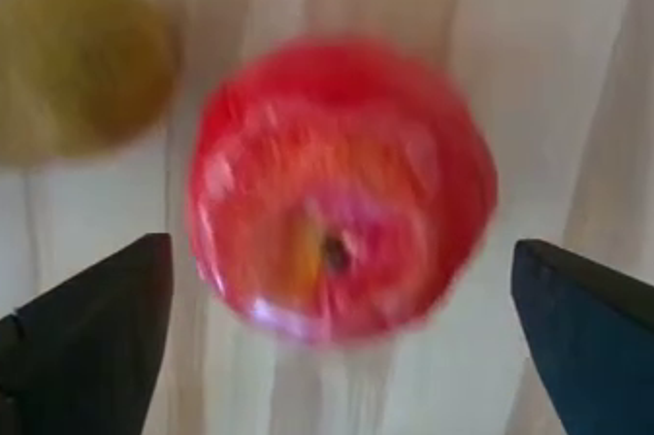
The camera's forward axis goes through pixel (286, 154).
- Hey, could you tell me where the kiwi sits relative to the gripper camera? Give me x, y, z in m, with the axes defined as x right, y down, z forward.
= (-0.062, -0.020, 0.158)
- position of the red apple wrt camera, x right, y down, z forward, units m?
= (0.011, 0.008, 0.132)
